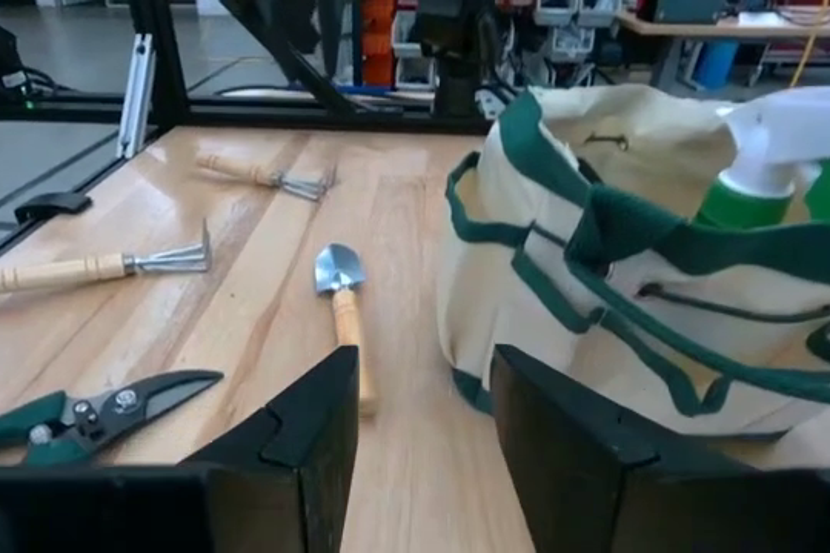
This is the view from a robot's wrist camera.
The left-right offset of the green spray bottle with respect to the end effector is 5.7 inches right.
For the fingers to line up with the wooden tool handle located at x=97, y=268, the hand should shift 8.0 inches left.
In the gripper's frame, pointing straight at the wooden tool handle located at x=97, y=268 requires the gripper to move down.
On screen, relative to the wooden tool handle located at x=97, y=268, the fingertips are lower.
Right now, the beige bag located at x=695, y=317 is 4.4 inches from the gripper tips.
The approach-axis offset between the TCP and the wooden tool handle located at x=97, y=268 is 9.0 inches.
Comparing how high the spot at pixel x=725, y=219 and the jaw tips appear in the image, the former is higher.
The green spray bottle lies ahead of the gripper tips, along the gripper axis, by 3.7 inches.
